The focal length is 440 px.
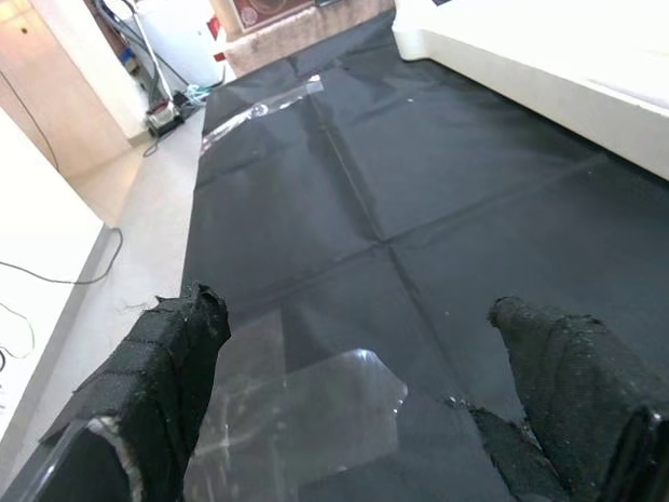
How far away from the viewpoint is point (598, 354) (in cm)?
6.9

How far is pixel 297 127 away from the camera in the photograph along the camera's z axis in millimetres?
453

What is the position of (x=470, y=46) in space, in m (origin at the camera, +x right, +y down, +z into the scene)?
(0.118, -0.177, 0.380)

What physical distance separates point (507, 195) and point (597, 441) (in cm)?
21.4

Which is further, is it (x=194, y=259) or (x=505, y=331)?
(x=194, y=259)

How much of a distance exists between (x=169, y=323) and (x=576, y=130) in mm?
288

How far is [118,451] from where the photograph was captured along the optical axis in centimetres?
6.1

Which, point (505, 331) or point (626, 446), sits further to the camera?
point (505, 331)

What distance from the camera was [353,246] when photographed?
10.91 inches

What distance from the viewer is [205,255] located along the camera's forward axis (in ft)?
1.096

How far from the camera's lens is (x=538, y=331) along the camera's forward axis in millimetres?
85

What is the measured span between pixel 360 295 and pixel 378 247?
0.038 metres

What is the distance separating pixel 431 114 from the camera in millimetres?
374

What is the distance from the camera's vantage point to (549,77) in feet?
0.950

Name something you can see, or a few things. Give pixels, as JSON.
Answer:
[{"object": "clear plastic sheet", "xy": [309, 416]}]

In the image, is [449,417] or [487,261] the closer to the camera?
[449,417]

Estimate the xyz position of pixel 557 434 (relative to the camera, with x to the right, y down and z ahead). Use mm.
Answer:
(40, 33, 78)

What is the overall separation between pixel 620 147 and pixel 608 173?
18 mm
